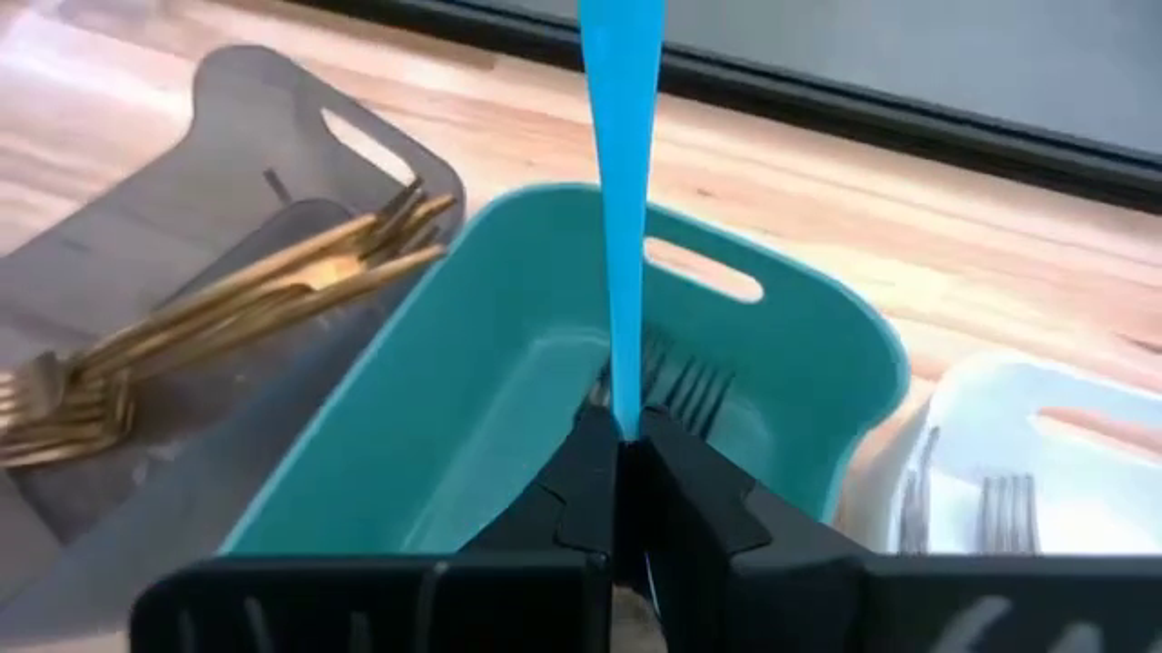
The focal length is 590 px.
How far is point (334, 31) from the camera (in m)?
0.37
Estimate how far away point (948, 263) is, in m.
0.29
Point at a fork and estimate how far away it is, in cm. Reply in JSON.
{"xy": [1006, 523], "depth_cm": 22.1}
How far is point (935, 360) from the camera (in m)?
0.26
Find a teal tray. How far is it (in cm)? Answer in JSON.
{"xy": [438, 428], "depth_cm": 22.2}
